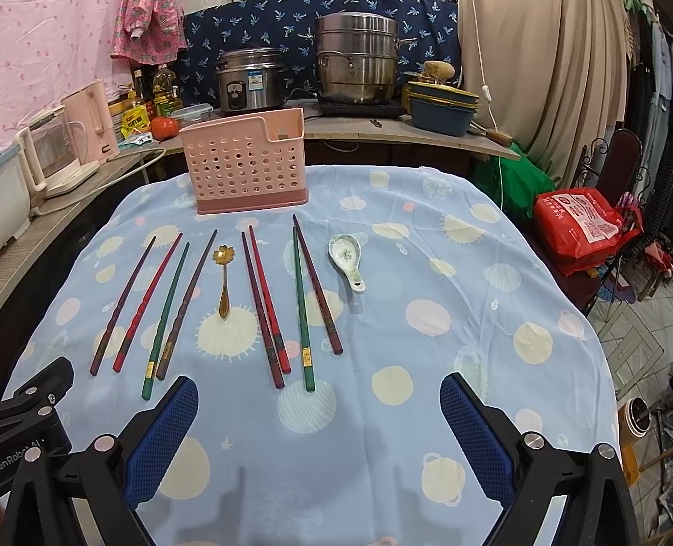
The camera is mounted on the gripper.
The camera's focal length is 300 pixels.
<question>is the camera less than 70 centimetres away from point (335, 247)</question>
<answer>yes</answer>
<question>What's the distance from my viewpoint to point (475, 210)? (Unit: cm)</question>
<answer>approx. 43.8 centimetres</answer>
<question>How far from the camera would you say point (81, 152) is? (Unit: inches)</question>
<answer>approx. 21.0 inches</answer>
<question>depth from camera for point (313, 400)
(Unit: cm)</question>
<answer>approx. 22.0 centimetres</answer>
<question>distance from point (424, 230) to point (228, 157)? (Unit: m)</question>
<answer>approx. 0.300 metres</answer>
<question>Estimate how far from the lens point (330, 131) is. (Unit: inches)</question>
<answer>approx. 28.7 inches</answer>
